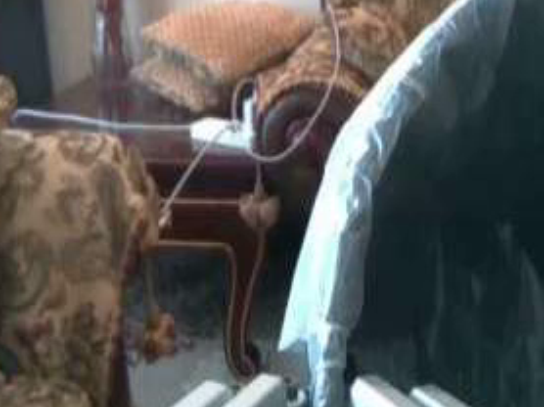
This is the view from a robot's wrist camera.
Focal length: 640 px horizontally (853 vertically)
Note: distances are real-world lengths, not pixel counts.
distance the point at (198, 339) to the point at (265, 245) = 1.5 feet
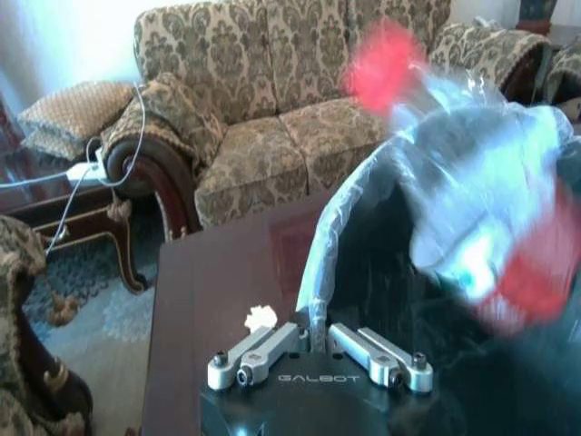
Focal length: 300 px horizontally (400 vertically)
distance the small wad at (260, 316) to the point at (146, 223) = 3.2 feet
